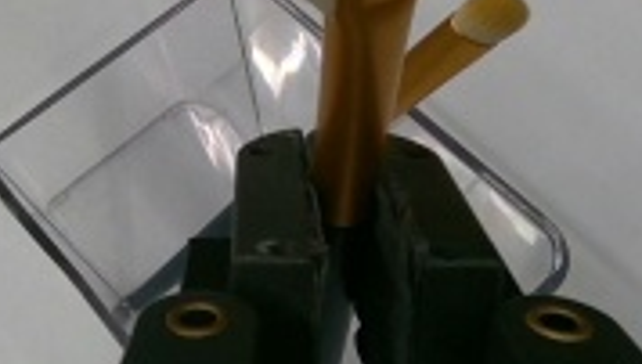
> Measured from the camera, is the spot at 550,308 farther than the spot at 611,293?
no
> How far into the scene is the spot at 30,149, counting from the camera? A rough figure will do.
147 mm
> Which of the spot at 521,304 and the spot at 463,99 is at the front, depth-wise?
the spot at 521,304
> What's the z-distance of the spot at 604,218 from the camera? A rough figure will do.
230 mm
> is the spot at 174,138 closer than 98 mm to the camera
no
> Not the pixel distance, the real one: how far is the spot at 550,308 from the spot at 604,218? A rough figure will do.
164 mm
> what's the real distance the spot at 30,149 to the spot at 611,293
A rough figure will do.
156 mm
